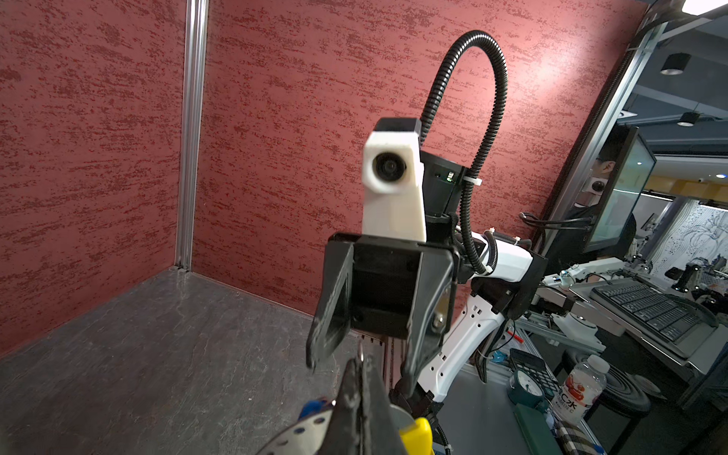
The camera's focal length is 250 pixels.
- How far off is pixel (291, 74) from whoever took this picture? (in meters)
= 0.678
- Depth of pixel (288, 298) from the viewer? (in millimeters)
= 870
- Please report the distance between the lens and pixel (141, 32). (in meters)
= 0.551
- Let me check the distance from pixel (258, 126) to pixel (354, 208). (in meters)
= 0.349
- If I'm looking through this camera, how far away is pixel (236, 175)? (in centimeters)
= 77.7
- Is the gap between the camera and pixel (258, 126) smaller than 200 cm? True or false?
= true
